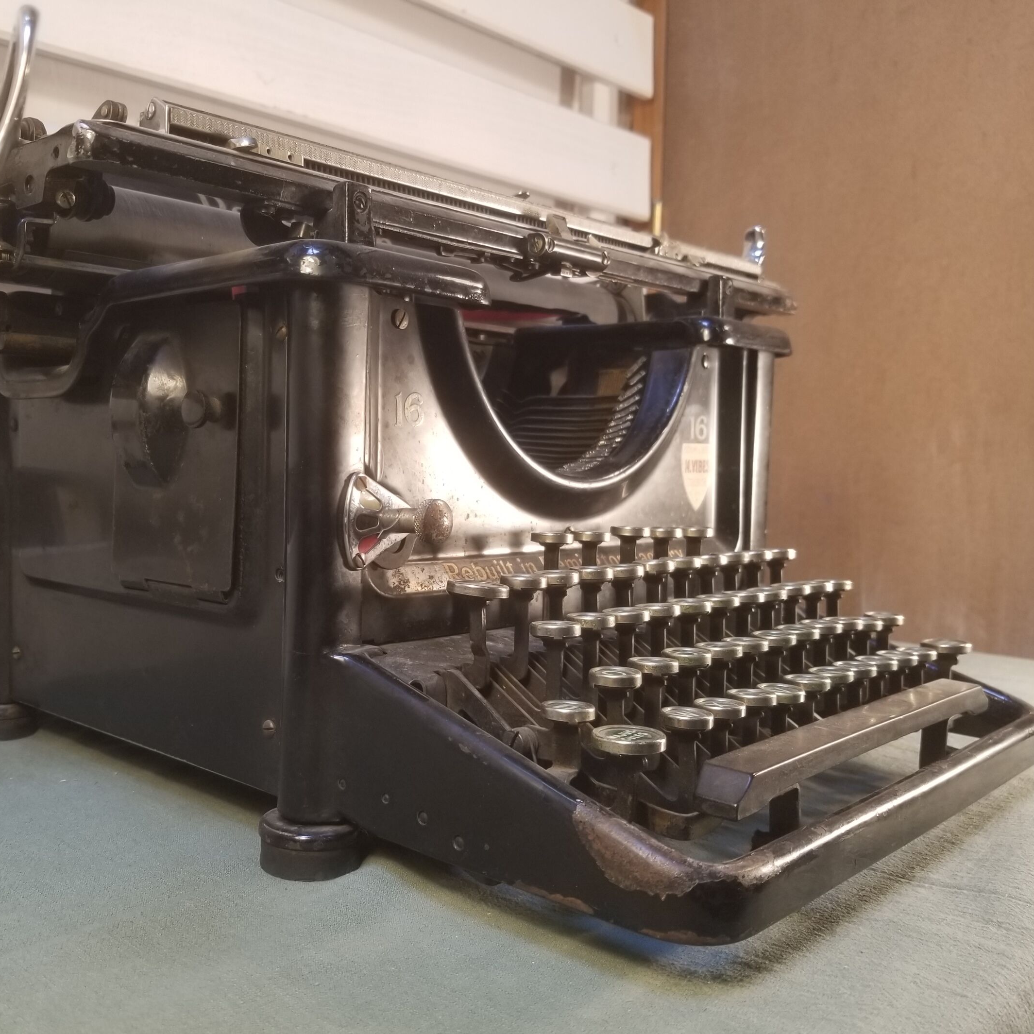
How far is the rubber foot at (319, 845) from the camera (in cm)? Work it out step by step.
Edge pixels: (258, 831), (366, 853)
True size: about 3.7 cm
Size in the image = sqrt((366 - 258)^2 + (853 - 831)^2) = 110 px
Focal length: about 1050 px
Distance from the camera = focal length * true size / size in the image = 1050 * 3.7 / 110 = 35.3 cm
